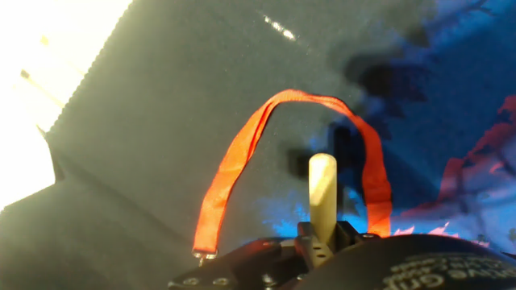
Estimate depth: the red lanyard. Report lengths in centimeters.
Roughly 36.8 centimetres.

